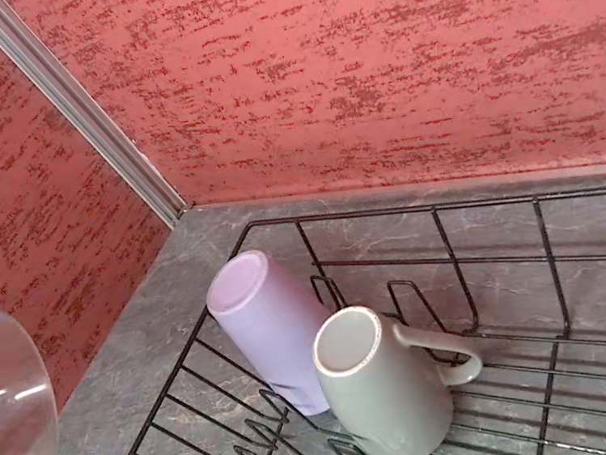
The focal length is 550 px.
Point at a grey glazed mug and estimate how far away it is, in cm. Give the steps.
Position in the image: (387, 384)
Endpoints: (366, 452), (406, 327)
Size in the image = √((406 − 366)² + (452 − 327)²) = 131 px
Physical size ≈ 9.3 cm
Depth = focal length × physical size / size in the image = 550 × 9.3 / 131 = 39.0 cm
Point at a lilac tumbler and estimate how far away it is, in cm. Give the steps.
Position in the image: (268, 311)
Endpoints: (249, 363), (316, 299)
Size in the image = √((316 − 249)² + (363 − 299)²) = 93 px
Physical size ≈ 7.1 cm
Depth = focal length × physical size / size in the image = 550 × 7.1 / 93 = 42.0 cm
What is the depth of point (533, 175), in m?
0.568
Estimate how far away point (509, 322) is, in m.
0.468
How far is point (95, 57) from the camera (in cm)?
72.5
